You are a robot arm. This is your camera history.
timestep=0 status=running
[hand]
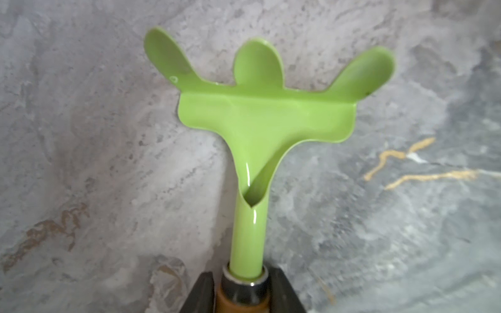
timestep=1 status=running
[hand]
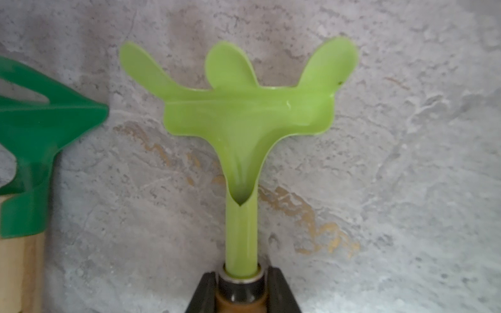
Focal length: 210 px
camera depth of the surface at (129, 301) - 102 mm
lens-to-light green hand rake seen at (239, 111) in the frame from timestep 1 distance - 91 mm
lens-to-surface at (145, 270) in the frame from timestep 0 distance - 104 mm
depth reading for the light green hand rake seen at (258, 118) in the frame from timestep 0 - 89 mm
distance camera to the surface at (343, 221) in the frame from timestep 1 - 95 mm
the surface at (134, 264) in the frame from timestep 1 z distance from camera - 102 mm
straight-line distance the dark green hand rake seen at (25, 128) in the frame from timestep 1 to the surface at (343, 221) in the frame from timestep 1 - 156 mm
